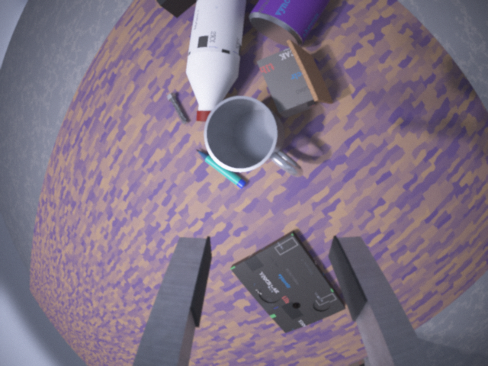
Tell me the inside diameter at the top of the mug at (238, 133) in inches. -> 2.8 in
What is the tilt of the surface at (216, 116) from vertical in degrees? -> 1°
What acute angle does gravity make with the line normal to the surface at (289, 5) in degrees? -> 18°
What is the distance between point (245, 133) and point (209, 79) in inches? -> 3.5 in
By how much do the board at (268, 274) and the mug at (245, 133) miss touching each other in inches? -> 3.4 in
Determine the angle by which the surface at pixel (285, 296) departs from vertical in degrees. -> 90°
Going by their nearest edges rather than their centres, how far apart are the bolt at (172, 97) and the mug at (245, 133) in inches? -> 2.7 in
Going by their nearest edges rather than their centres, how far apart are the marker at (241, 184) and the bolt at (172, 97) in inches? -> 1.7 in
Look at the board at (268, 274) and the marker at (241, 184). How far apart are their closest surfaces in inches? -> 3.5 in
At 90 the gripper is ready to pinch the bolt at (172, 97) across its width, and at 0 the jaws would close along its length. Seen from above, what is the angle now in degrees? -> 59°
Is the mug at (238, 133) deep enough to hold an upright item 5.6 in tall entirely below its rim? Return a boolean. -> false
